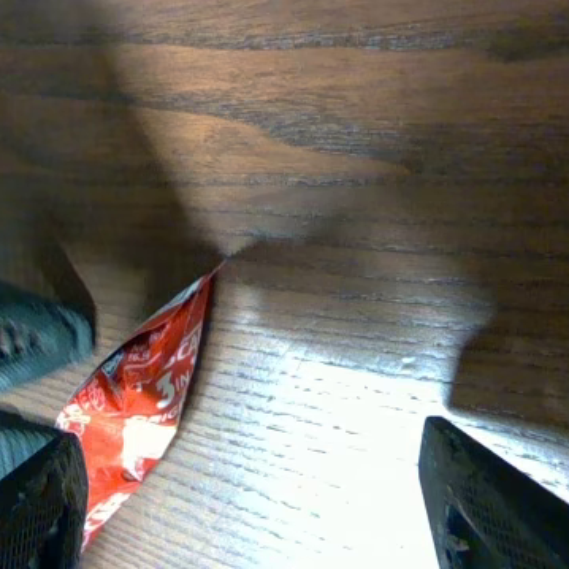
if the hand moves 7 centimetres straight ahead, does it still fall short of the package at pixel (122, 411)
No.
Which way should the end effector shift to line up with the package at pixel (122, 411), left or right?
Left.
